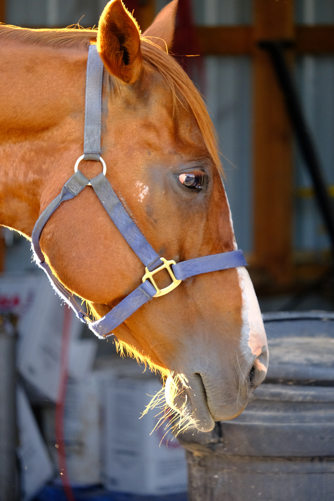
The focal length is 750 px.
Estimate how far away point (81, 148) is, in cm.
119.9
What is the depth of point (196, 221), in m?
1.21
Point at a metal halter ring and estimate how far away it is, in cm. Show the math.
Location: (100, 161)
Endpoints: (75, 164), (106, 168)
Span in the image = sqrt((106 - 75)^2 + (168 - 164)^2) = 31 px
True span: about 5.0 cm
Depth = focal length * true span / span in the image = 750 * 5.0 / 31 = 121.0 cm
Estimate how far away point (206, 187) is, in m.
1.22
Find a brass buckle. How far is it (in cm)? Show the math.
Location: (158, 269)
Endpoints: (158, 297), (165, 259)
Span in the image = sqrt((165 - 158)^2 + (297 - 259)^2) = 39 px
True span: about 6.2 cm
Depth = focal length * true span / span in the image = 750 * 6.2 / 39 = 119.2 cm
